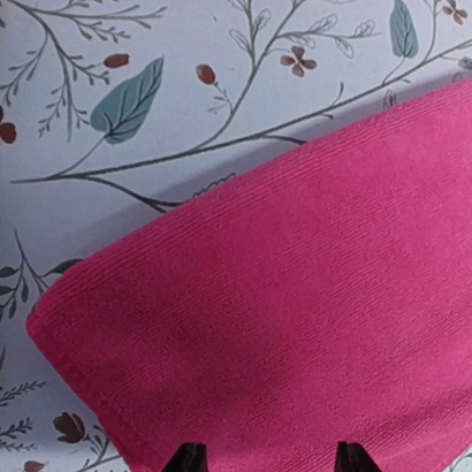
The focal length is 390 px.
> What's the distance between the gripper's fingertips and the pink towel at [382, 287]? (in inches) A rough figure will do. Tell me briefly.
Looks like 3 inches.
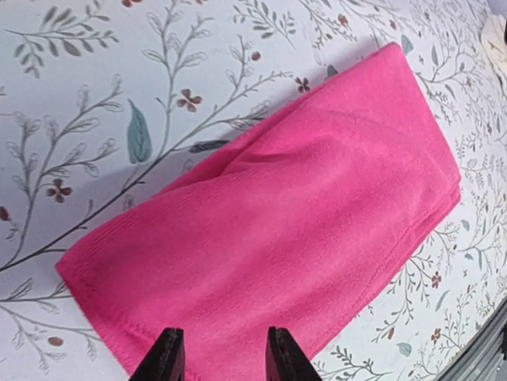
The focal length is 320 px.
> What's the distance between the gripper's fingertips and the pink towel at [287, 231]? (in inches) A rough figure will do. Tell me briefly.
Looks like 4 inches.
